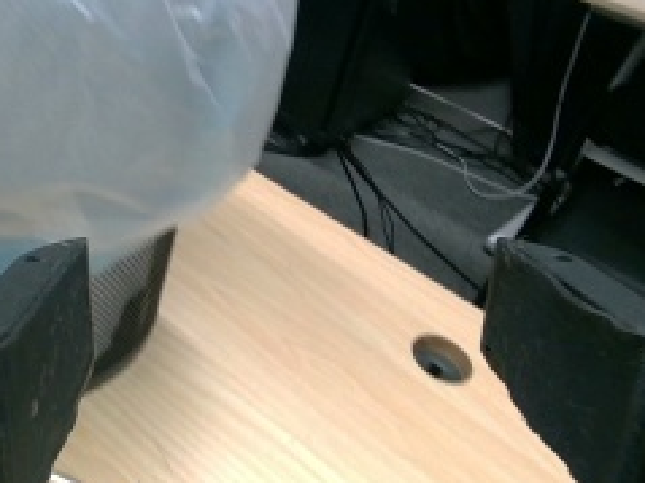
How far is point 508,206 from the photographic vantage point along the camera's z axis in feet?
6.88

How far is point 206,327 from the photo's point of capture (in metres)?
0.43

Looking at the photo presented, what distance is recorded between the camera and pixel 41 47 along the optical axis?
18.2cm

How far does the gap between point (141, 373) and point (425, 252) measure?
143.5cm

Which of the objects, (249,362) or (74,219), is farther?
(249,362)

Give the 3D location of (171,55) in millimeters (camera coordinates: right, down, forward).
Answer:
(-54, -67, 204)

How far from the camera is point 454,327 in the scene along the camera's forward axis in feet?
1.71

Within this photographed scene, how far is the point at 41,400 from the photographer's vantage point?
7.3 cm

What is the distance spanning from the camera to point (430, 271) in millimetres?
1682

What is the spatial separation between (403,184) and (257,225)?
60.36 inches

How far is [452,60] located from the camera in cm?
237.2

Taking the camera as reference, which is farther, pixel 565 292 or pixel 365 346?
pixel 365 346

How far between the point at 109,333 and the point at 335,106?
5.233 feet

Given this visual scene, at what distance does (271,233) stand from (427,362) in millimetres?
180

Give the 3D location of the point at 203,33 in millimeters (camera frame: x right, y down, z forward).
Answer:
(-43, -76, 209)

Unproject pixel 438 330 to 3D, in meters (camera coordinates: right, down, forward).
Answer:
(0.094, 0.074, 0.509)

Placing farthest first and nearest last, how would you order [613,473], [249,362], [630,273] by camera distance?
1. [630,273]
2. [249,362]
3. [613,473]

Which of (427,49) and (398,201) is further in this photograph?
(427,49)

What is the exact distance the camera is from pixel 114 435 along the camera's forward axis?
0.34 m

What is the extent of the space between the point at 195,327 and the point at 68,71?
271 mm

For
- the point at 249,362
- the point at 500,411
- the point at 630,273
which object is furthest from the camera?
the point at 630,273

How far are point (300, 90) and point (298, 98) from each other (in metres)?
0.03

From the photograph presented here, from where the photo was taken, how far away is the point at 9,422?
6.3 centimetres
